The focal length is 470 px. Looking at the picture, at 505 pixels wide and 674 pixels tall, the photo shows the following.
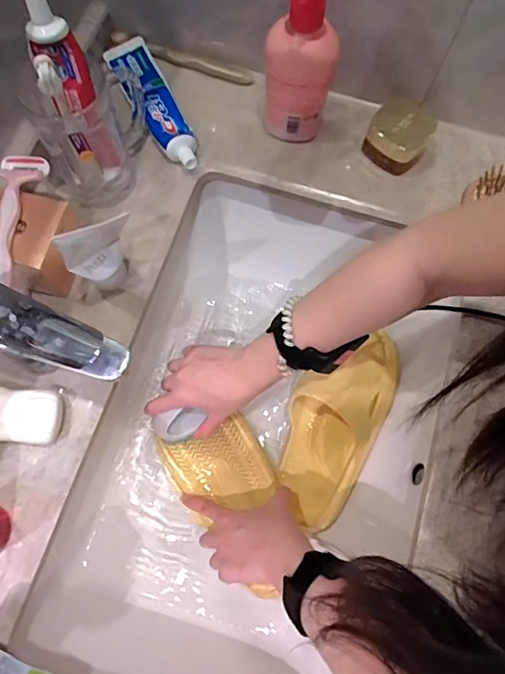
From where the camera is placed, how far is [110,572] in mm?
530

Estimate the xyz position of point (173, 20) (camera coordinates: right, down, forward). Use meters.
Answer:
(-0.092, -0.368, 0.547)

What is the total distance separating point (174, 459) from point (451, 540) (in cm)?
31.2

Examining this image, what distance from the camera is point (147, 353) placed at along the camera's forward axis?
0.62 metres

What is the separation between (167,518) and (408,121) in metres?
0.53

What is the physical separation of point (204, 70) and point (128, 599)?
0.62 m

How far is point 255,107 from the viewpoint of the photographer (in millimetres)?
556

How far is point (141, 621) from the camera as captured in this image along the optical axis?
1.631 ft

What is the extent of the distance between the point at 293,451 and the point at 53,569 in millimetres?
296

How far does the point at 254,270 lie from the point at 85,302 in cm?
24.0

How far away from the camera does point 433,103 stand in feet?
1.74

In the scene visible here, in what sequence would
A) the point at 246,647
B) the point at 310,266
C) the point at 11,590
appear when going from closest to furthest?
the point at 11,590
the point at 246,647
the point at 310,266

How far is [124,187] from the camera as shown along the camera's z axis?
1.683ft

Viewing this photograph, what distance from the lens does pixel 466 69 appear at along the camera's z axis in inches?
18.90

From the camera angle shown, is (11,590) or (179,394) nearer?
(11,590)

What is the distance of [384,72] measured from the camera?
512 millimetres

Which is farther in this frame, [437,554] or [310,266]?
[310,266]

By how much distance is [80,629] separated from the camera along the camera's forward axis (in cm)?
47.2

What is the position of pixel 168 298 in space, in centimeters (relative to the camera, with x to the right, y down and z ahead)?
(-11.3, -5.1, 63.3)

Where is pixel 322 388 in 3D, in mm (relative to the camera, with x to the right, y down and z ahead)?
(79, 58, 526)

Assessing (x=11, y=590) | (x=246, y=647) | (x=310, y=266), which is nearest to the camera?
(x=11, y=590)

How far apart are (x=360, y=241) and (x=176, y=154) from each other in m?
0.24

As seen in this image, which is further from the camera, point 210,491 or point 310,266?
point 310,266
